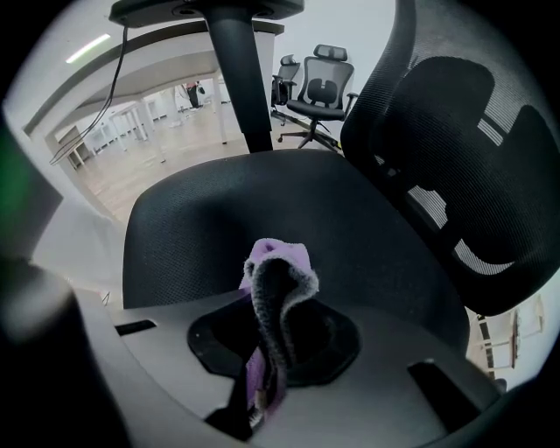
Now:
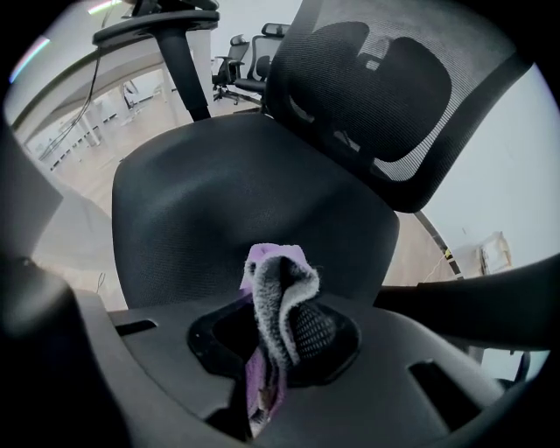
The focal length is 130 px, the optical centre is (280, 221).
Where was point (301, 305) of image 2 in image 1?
on the gripper
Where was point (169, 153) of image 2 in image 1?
[210, 208]
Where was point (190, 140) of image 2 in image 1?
[245, 188]
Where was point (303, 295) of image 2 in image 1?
on the gripper
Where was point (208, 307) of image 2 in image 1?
on the gripper
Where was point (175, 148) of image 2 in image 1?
[220, 199]
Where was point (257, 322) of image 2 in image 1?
on the gripper
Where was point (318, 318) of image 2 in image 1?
on the gripper
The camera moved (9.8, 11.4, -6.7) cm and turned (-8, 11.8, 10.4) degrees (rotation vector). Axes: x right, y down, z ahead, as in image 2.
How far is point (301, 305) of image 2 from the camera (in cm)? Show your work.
Match in image 1: it moves with the camera, so can't triangulate
Depth by eye: about 7.7 cm
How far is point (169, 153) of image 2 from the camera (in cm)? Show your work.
Match in image 1: (210, 208)
Lens distortion: too large to triangulate
Depth by eye: about 18.9 cm
